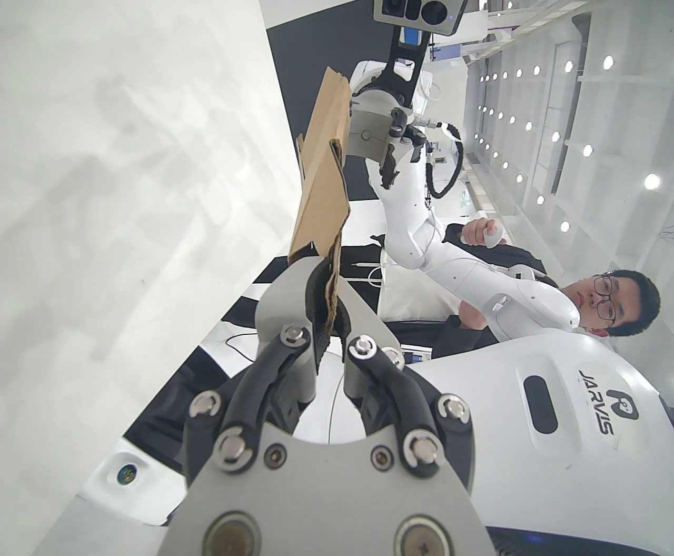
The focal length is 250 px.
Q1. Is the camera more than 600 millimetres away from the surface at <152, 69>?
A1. nope

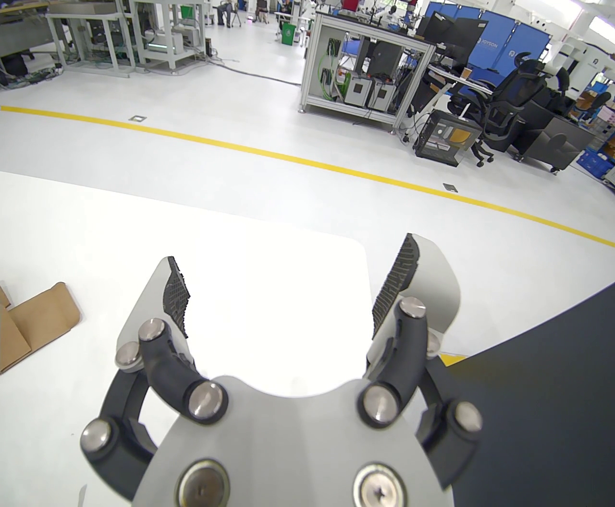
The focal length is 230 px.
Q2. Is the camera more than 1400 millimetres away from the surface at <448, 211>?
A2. yep

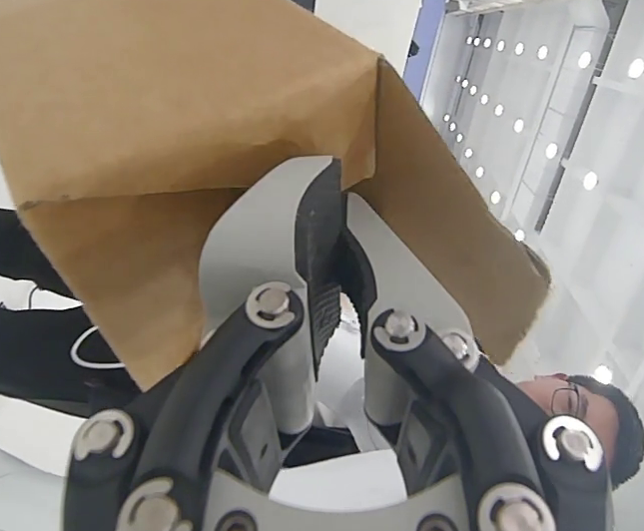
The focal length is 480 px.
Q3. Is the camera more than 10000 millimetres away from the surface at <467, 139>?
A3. nope

